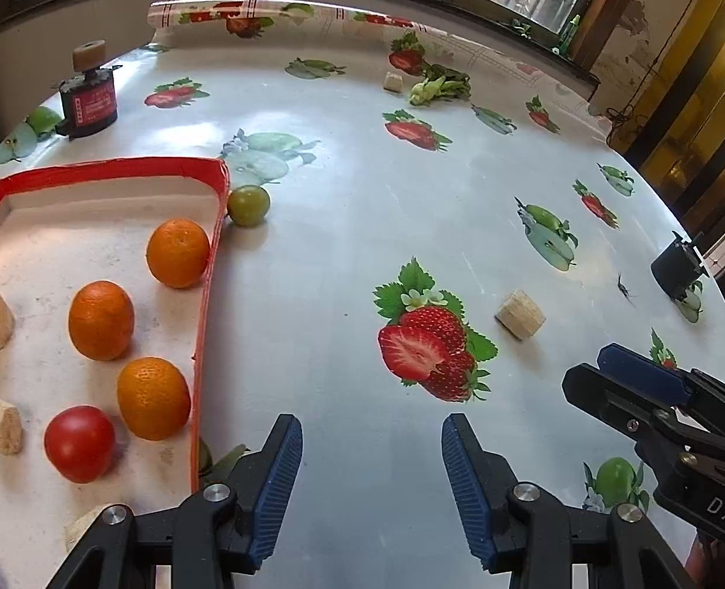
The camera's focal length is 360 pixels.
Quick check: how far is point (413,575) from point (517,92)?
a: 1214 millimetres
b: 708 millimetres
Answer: b
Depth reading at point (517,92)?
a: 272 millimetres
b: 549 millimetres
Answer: b
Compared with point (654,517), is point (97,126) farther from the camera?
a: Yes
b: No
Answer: a
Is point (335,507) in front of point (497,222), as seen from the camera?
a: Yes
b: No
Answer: a
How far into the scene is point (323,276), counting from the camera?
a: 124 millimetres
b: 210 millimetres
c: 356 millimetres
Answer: b
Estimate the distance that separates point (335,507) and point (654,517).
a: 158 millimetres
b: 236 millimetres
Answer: b
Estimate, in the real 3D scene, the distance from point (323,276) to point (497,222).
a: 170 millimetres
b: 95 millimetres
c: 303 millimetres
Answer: a
